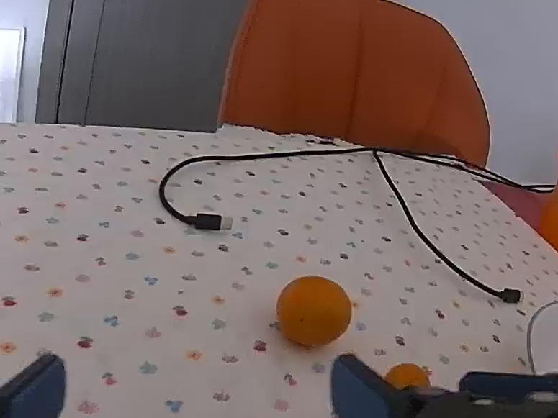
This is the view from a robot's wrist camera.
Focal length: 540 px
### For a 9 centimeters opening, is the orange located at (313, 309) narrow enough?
Yes

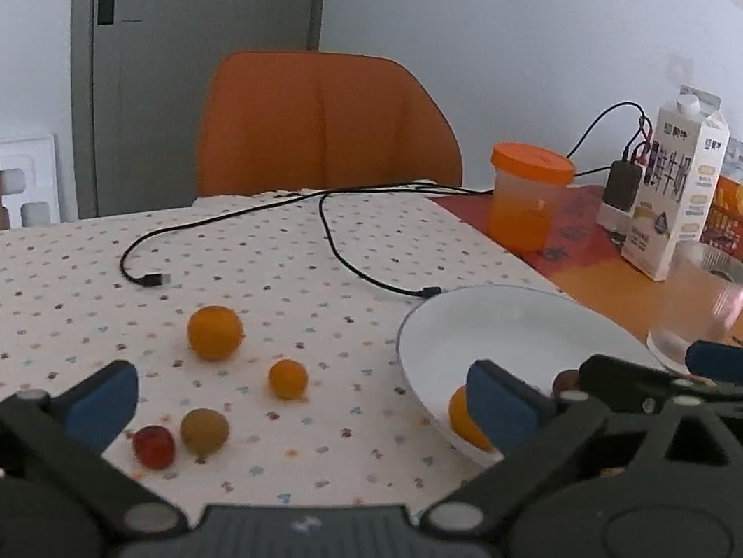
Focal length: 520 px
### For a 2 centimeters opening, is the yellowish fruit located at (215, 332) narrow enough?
No

